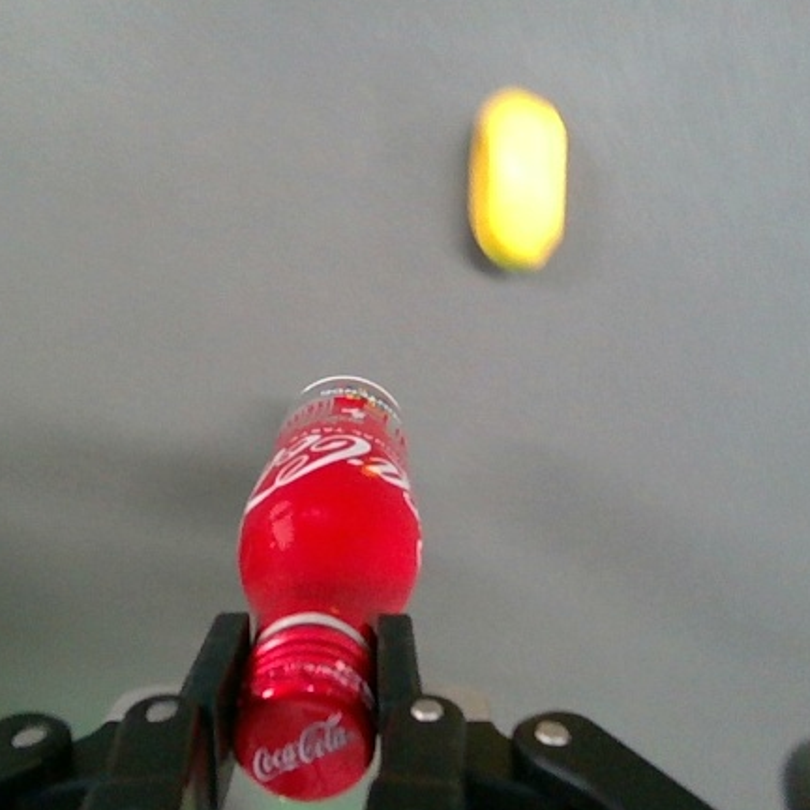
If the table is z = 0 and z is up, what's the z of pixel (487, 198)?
40 millimetres
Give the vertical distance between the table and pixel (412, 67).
0 millimetres
